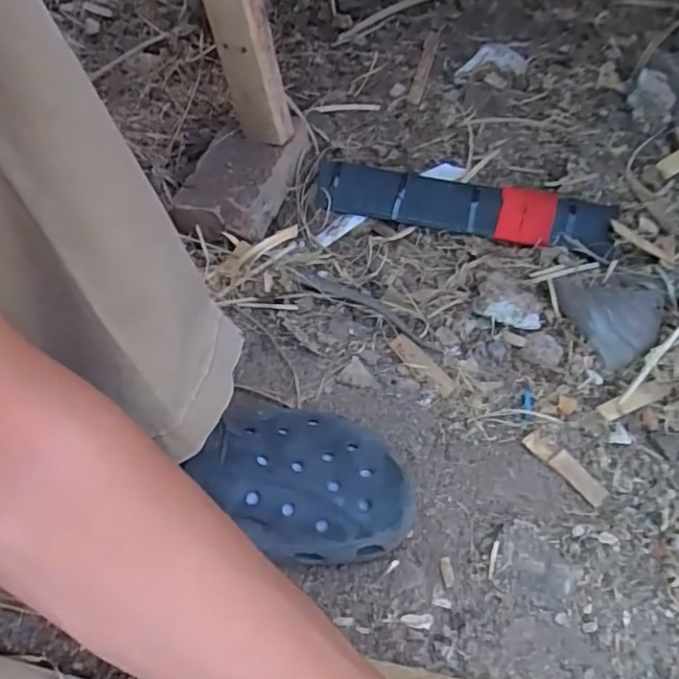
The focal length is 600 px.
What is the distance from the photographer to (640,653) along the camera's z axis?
1.272 ft

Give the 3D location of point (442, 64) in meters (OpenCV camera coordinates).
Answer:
(0.134, -0.358, 0.781)

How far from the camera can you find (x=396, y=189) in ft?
1.964

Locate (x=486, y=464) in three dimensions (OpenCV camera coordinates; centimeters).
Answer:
(11.4, 9.7, 46.3)

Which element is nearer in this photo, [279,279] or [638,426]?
[638,426]

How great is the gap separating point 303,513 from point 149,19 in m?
0.727

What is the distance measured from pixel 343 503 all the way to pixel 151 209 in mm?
224

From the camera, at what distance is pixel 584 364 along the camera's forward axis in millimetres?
504

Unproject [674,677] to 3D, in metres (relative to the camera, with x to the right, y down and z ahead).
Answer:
(0.210, 0.212, 0.375)

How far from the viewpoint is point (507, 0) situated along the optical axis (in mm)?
860

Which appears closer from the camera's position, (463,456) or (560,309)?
(463,456)

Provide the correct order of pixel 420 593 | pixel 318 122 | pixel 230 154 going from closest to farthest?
pixel 420 593 < pixel 230 154 < pixel 318 122

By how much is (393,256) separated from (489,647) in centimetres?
33.7

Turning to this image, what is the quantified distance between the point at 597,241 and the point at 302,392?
1.009ft

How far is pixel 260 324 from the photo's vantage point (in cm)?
54.1

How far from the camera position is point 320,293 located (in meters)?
0.543

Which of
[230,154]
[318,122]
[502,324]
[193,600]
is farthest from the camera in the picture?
[318,122]

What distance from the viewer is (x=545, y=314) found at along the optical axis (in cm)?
52.8

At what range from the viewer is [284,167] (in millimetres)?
627

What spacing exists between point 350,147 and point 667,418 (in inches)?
16.90

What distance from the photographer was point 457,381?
49.9cm

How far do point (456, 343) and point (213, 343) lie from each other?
0.246 m
